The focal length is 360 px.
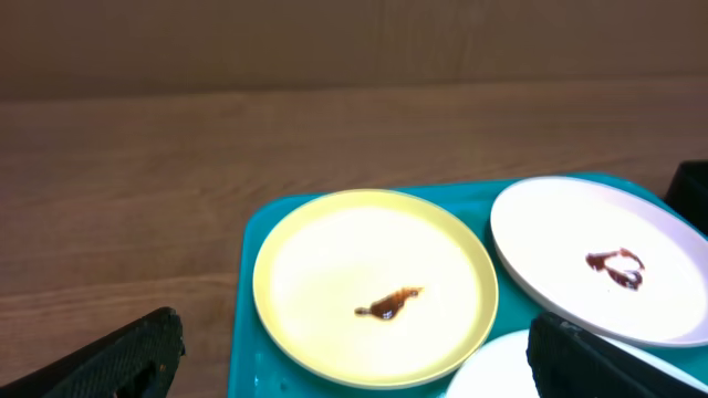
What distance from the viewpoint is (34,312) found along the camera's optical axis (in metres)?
0.269

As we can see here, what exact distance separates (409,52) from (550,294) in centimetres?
44.7

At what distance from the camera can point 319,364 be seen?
0.238 m

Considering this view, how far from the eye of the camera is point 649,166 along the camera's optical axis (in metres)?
0.439

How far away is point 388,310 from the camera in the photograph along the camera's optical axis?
272 mm

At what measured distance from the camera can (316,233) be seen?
32.4 centimetres

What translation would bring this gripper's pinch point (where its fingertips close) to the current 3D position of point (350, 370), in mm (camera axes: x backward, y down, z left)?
(-140, 79, 3)

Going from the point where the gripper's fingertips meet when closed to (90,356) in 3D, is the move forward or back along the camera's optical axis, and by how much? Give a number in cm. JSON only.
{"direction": "back", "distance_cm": 2.9}

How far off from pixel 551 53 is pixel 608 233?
42.0 centimetres

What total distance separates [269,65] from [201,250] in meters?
0.359

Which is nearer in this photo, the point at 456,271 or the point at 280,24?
the point at 456,271

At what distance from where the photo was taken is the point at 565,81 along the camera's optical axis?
0.648 meters

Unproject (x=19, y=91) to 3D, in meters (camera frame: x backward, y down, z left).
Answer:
(-0.557, -0.170, 0.526)

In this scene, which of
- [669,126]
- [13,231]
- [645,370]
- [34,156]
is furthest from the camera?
[669,126]

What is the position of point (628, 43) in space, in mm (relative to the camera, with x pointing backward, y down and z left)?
(-633, -279, -487)

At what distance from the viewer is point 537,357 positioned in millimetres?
93

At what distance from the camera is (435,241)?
0.320 meters

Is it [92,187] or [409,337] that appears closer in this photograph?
[409,337]

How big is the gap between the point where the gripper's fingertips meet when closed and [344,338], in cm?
17.0

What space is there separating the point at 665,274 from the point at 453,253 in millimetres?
180

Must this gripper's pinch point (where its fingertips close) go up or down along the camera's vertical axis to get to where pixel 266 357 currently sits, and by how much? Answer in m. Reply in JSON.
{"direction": "down", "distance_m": 0.074}

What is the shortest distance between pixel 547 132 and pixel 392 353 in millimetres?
406

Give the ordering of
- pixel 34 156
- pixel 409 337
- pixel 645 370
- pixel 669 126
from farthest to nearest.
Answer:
1. pixel 669 126
2. pixel 34 156
3. pixel 409 337
4. pixel 645 370

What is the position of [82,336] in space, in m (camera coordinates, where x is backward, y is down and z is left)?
(-0.255, 0.098, 0.196)

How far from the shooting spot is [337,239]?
0.324 meters

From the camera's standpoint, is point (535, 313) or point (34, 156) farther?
point (34, 156)

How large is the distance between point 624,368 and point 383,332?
0.672 ft
